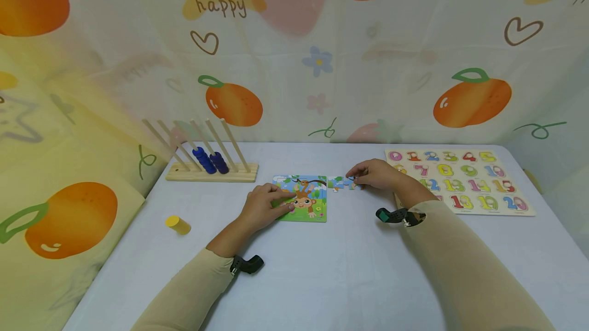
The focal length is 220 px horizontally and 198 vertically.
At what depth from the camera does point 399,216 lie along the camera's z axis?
1.474 ft

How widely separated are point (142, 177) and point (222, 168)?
8.88 inches

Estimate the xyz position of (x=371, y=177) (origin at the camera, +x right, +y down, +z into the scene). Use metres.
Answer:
(0.169, 0.032, 0.526)

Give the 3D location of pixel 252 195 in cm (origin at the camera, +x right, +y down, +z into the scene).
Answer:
(-11.5, 8.0, 53.9)

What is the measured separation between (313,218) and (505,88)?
55.4 cm

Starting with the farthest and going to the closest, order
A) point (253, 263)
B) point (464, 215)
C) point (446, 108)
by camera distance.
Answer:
1. point (446, 108)
2. point (464, 215)
3. point (253, 263)

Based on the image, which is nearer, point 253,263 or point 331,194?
point 253,263

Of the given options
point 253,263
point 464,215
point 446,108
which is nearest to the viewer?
point 253,263

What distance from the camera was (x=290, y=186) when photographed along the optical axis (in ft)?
1.967

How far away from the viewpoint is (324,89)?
543 millimetres

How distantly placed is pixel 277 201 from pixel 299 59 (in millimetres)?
377

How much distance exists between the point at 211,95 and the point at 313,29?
32.3 cm

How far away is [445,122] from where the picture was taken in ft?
2.014

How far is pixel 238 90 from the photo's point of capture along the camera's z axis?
21.84 inches

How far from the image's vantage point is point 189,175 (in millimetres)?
648

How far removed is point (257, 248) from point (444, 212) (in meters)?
0.379

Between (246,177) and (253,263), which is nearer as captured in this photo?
(253,263)

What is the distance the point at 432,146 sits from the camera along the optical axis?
2.171ft

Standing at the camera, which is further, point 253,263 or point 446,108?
point 446,108

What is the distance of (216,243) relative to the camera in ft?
1.467

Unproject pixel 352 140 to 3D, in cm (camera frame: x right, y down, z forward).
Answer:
(16.8, -8.9, 70.8)

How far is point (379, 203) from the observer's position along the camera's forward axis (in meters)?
0.560

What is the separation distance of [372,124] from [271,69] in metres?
0.330
